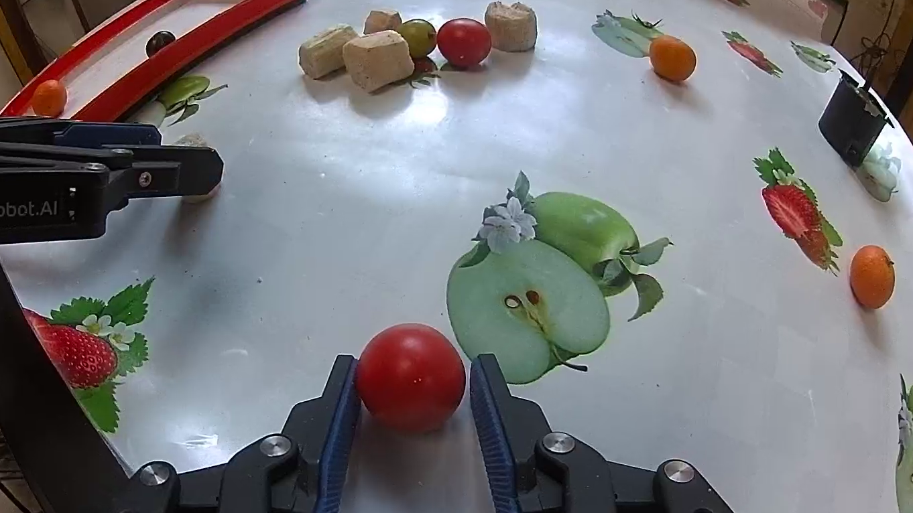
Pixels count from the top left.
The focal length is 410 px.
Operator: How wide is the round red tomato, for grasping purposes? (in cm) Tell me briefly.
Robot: Just about 3.0 cm.
